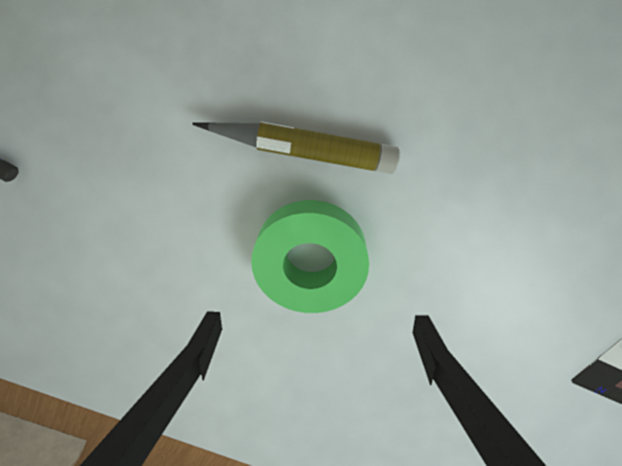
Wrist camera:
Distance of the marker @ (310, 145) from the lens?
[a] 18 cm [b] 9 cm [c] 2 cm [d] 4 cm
a
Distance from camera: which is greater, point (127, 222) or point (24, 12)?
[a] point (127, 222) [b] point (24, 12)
a
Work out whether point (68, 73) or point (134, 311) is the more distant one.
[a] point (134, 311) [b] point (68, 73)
a
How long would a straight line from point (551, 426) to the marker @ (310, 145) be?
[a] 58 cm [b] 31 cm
b
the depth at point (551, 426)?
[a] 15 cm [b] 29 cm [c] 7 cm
b
